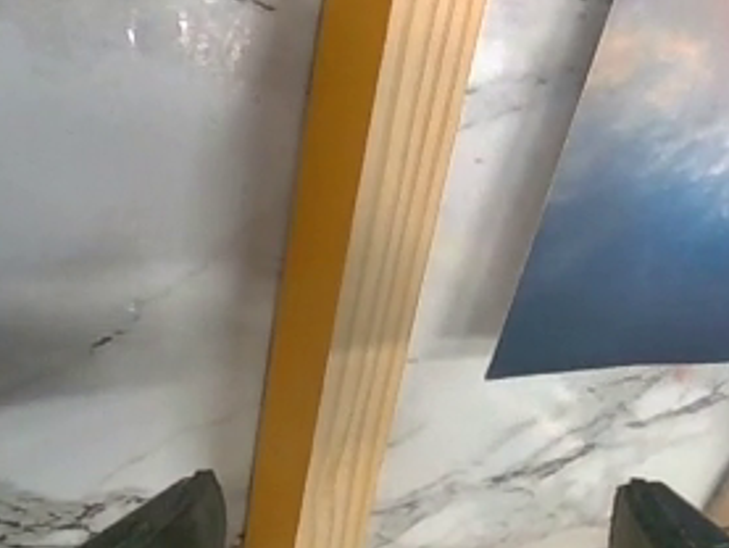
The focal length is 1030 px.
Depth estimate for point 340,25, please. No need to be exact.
6 inches
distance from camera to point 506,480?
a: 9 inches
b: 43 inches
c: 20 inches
a
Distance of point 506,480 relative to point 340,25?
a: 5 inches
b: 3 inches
a
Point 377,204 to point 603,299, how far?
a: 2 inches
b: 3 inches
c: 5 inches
b
